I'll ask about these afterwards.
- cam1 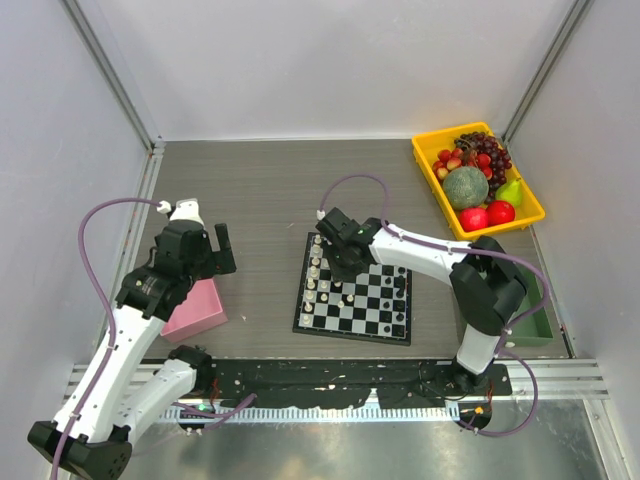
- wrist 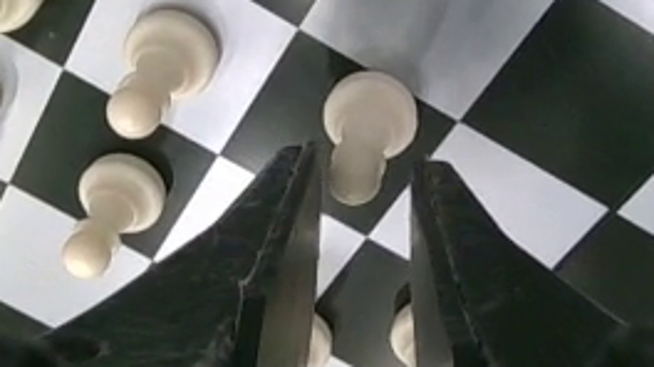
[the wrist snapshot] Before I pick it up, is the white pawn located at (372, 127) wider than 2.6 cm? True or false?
false
